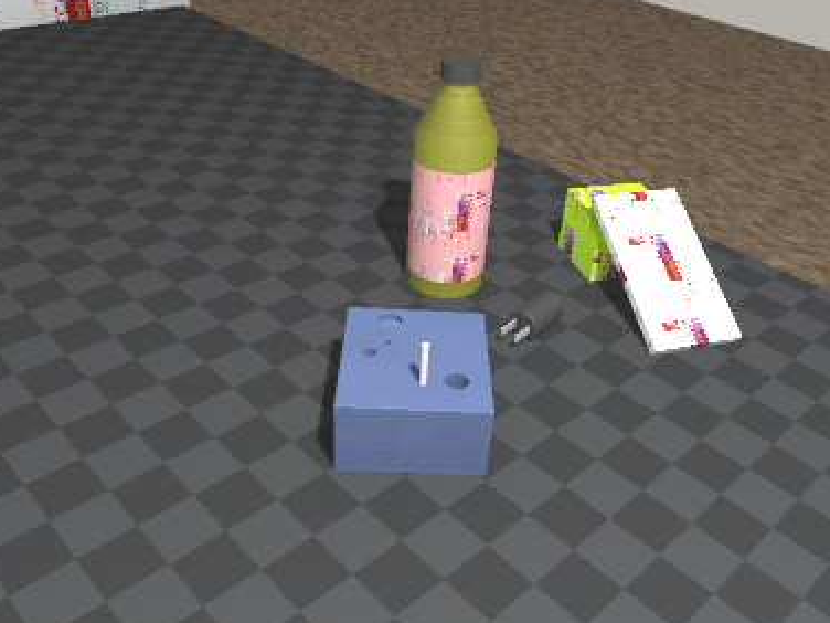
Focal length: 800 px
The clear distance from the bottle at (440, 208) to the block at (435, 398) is 9.6 cm.
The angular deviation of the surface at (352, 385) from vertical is 90 degrees.
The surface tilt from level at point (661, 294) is 28 degrees.
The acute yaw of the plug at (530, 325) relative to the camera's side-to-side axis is 49 degrees.
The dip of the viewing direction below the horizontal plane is 34 degrees.
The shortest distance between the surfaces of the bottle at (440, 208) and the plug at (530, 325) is 5.3 cm.
